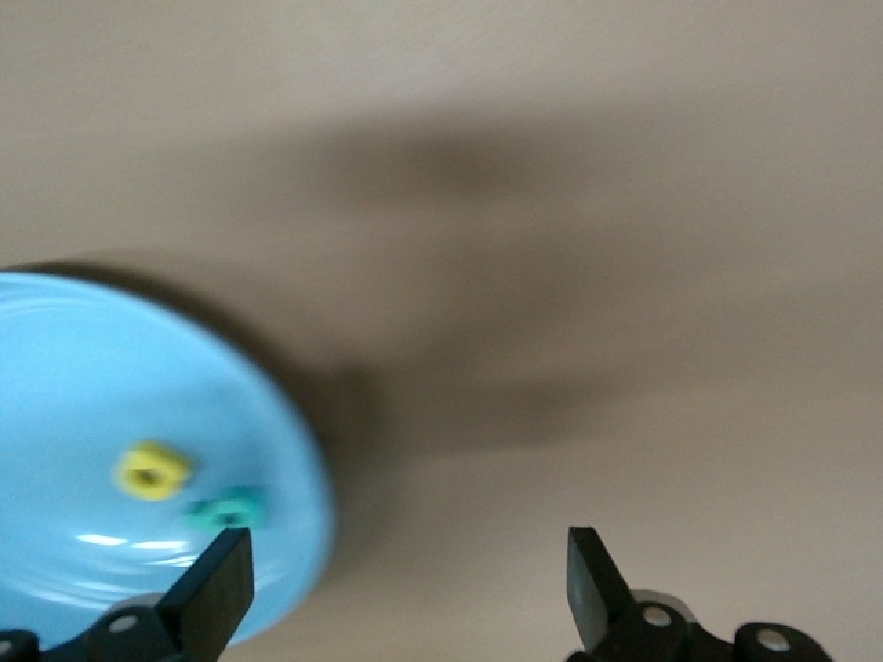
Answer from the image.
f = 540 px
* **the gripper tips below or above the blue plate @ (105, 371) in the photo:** below
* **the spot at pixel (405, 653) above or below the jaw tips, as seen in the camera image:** below
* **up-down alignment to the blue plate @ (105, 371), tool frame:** 44 mm up
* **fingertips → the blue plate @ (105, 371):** 144 mm
